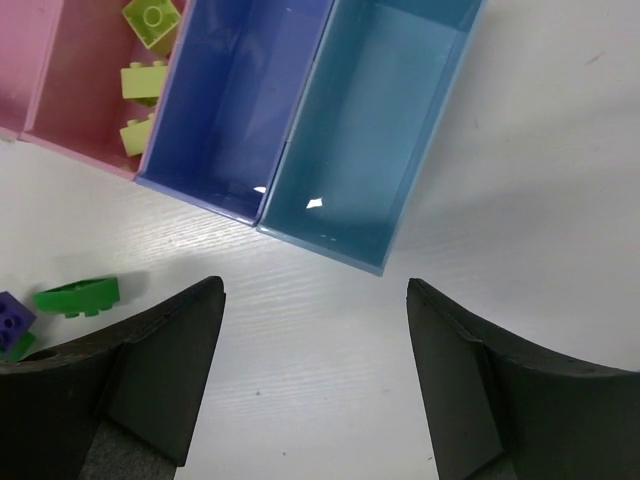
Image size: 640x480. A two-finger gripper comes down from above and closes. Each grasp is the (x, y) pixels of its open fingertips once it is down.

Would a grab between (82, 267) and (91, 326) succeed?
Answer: Yes

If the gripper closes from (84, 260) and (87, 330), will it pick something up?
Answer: Yes

